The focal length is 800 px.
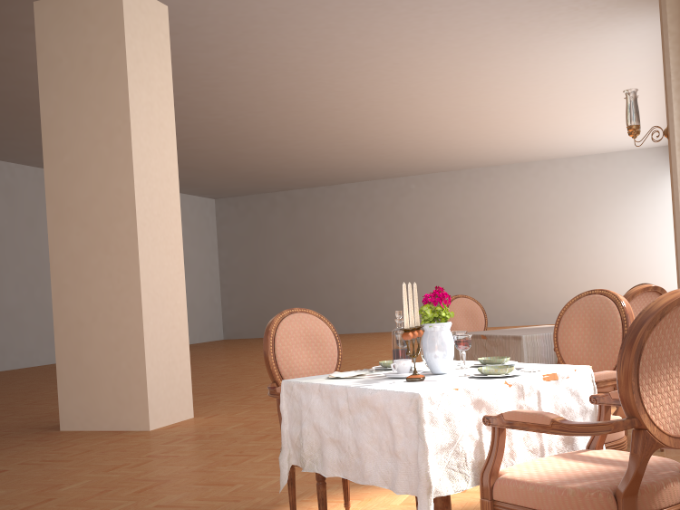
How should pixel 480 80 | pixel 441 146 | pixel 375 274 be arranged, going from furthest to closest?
pixel 375 274 > pixel 441 146 > pixel 480 80

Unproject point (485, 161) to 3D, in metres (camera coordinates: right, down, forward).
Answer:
(3.48, -2.22, 19.33)

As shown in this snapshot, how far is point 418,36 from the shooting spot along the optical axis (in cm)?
967

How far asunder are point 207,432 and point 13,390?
5752mm

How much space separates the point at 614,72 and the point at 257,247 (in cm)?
1253

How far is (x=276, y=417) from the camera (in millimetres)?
6679

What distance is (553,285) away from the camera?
64.0 feet

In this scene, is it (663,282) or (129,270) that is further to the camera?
(663,282)

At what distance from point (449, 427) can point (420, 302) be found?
1848cm

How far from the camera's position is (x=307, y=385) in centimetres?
276

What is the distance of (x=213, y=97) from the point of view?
11.8 m

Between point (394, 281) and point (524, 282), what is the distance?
3337mm

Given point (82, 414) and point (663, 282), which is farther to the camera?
point (663, 282)

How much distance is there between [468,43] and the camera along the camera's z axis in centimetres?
1004

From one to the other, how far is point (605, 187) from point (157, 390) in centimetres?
1507

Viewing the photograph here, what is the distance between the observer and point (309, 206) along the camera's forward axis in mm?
21899

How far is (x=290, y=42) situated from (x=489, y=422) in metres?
7.96

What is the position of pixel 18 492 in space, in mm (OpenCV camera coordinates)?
(-1782, 1317, 4404)

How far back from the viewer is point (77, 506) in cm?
398

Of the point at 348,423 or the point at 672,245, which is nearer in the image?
the point at 348,423

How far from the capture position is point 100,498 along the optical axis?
13.5 ft

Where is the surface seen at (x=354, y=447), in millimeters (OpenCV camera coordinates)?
(45, 614, 2531)

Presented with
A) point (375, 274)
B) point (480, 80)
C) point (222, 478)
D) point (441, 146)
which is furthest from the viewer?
point (375, 274)
